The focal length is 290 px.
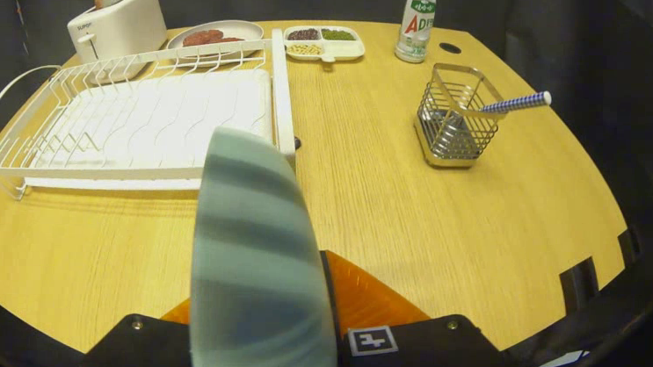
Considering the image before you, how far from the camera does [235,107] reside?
1.186 ft

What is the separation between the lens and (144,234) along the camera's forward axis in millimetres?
243

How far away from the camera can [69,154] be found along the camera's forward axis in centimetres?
28.3

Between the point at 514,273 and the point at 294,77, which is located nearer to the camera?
the point at 514,273

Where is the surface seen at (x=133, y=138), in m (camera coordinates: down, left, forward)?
(-0.061, 0.256, 0.316)

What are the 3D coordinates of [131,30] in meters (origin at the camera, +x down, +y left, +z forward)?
(-0.300, 0.345, 0.352)

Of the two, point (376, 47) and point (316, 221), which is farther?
point (376, 47)

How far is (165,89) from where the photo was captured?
1.236ft

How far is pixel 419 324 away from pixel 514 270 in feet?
0.735

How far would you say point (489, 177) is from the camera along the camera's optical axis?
0.306 metres

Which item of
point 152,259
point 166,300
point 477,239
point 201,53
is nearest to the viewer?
point 166,300

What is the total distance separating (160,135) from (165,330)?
328 millimetres

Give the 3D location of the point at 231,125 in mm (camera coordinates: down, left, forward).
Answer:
(-83, 119, 341)

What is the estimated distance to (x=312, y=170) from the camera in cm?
31.0

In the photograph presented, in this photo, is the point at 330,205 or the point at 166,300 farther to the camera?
the point at 330,205

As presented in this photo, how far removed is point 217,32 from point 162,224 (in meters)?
0.508

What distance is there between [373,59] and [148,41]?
0.453 meters

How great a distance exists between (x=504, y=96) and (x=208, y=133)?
0.484 m

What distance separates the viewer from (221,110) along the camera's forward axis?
356mm

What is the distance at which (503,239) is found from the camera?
25.2cm

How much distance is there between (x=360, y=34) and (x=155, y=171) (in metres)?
0.548

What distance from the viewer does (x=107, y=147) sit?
302mm

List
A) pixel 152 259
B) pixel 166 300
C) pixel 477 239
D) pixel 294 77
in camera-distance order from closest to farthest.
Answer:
pixel 166 300
pixel 152 259
pixel 477 239
pixel 294 77
